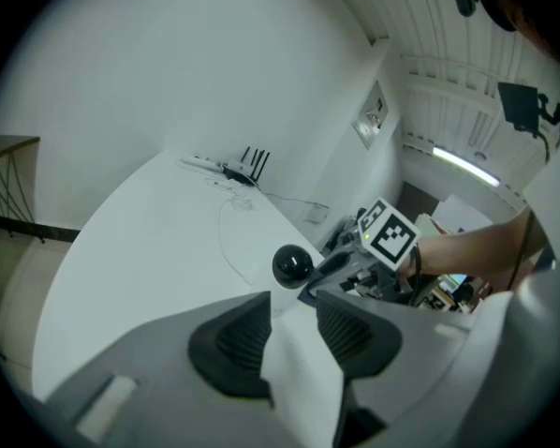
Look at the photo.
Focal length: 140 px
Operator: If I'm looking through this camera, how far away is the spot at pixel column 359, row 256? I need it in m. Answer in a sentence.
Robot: That's 0.203 m.
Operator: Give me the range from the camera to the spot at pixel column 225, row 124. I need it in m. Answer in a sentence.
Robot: It's about 0.766 m away.
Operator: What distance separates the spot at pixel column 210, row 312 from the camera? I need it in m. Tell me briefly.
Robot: Close to 0.071 m.
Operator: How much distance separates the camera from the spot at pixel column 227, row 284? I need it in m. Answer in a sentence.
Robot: The spot at pixel column 227, row 284 sits about 0.223 m away.
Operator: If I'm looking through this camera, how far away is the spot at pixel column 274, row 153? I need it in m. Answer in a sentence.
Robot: That's 1.044 m.
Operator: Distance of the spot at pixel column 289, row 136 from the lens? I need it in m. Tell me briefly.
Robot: About 1.015 m from the camera.
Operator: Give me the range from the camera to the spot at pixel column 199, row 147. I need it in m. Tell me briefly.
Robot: Around 0.774 m.
